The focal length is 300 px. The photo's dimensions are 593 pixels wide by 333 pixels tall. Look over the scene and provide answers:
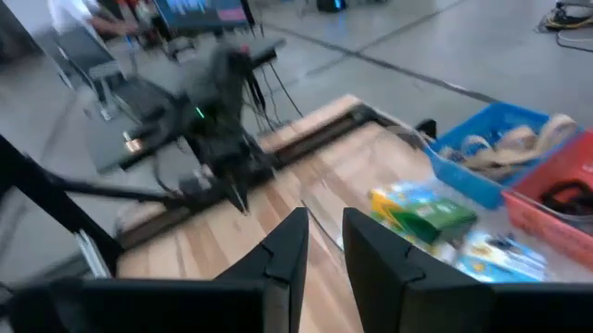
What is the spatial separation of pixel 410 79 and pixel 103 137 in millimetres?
2519

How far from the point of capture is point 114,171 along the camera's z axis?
91.7 centimetres

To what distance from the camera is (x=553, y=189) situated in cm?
36.1

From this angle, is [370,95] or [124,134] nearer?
[124,134]

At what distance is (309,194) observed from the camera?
68.4 cm

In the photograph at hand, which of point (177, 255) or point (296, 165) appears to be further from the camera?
point (296, 165)

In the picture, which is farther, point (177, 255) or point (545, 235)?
point (177, 255)

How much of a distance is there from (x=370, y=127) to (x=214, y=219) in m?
0.472

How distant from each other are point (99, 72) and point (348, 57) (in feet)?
8.302

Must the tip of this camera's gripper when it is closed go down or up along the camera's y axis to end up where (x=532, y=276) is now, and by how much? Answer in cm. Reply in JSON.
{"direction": "down", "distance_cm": 9.6}

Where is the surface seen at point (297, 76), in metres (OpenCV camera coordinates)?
(0.024, -1.052, 3.447)

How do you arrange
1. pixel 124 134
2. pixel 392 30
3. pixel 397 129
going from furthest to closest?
pixel 392 30 > pixel 124 134 > pixel 397 129

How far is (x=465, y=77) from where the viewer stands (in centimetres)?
252.7

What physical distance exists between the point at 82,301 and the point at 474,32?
3882mm

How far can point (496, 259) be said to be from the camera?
1.098 feet

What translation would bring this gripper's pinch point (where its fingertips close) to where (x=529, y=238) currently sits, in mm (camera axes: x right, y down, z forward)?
(257, 62, 231)

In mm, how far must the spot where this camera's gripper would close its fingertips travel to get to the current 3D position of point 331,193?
565

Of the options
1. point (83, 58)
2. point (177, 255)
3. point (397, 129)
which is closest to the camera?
point (177, 255)

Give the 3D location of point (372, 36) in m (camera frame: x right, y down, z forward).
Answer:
(0.970, -1.652, 3.756)

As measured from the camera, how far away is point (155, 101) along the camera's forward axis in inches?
44.82

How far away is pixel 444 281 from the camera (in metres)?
0.057

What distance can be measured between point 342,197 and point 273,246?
59.1cm

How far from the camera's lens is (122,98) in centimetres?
129.7

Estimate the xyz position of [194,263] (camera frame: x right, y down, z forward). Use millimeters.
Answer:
(-212, 200, 624)

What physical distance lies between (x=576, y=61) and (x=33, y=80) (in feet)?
24.032

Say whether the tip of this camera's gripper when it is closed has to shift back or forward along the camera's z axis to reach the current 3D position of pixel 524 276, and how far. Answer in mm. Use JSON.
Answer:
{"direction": "forward", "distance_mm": 206}

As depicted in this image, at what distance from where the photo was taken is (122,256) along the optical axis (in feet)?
2.278
